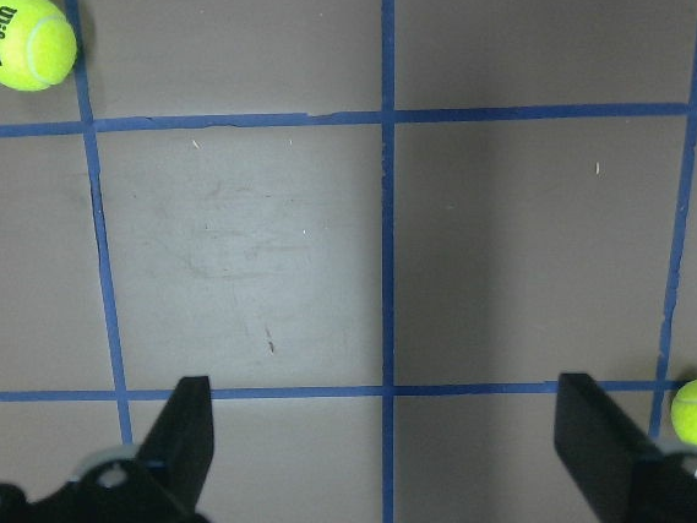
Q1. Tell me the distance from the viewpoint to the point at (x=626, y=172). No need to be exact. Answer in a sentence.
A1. It's 460mm away.

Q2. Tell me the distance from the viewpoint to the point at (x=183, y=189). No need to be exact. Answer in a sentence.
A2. It's 464mm away.

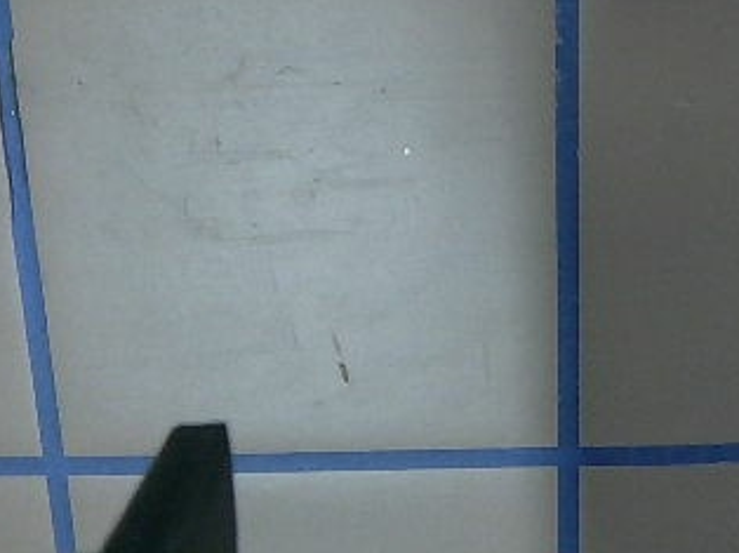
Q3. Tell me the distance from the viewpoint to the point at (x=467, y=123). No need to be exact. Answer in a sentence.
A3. It's 465mm away.

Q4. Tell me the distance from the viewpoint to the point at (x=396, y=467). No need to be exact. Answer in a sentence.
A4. It's 522mm away.

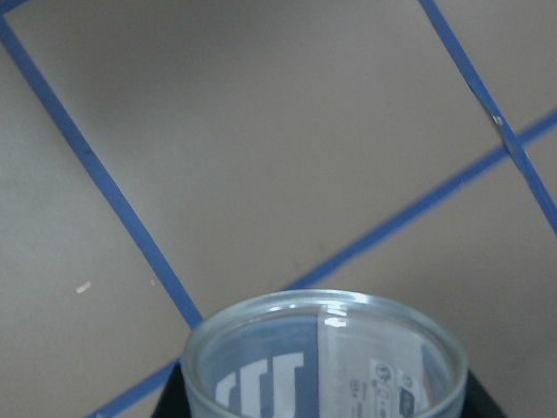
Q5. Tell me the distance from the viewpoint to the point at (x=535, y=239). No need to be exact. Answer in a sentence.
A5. It's 338mm away.

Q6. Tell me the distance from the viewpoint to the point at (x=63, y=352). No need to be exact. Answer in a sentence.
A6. It's 303mm away.

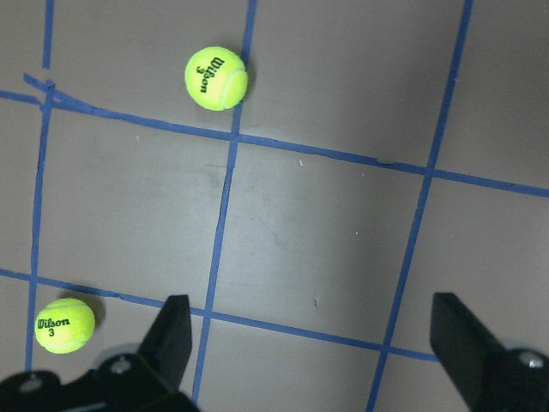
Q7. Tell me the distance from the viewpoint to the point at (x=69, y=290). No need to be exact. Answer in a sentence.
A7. It's 538mm away.

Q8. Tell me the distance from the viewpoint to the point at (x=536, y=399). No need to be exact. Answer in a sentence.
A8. It's 84mm away.

